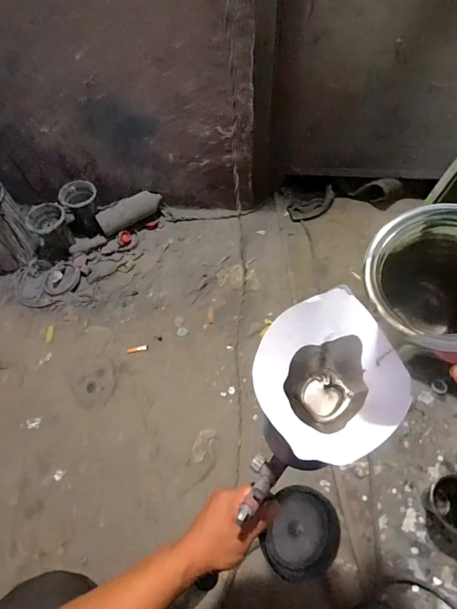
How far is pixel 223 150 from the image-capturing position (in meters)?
0.890

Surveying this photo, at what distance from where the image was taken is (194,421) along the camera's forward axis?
77.5 cm

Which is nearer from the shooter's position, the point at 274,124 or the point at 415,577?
the point at 415,577

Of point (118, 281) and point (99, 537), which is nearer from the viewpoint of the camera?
point (99, 537)

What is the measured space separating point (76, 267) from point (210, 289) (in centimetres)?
37.4

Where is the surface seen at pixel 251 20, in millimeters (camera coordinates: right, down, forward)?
(42, -512, 648)

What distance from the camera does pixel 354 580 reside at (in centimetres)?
64.5

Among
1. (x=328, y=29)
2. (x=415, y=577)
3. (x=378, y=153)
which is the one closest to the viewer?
(x=415, y=577)

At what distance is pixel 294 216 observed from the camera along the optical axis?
3.444ft

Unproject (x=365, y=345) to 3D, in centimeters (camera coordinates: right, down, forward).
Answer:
(11.4, 3.4, 30.0)

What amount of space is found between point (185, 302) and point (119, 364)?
224mm

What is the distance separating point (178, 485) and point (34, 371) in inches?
17.26

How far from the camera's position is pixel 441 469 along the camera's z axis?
0.724 meters

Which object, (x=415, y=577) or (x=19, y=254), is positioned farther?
(x=19, y=254)

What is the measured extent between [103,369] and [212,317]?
0.286m

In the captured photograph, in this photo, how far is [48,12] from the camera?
2.239 feet

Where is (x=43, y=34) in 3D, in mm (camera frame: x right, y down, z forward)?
(-372, -543, 721)

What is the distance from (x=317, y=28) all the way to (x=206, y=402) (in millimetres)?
837

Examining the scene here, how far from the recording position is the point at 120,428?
77.5 centimetres

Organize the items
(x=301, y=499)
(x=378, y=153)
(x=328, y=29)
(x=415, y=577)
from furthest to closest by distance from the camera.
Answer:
(x=378, y=153) → (x=328, y=29) → (x=415, y=577) → (x=301, y=499)

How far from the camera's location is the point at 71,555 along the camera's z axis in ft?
2.236

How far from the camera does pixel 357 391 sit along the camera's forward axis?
0.311 meters

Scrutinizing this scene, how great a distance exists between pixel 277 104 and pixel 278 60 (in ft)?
0.342
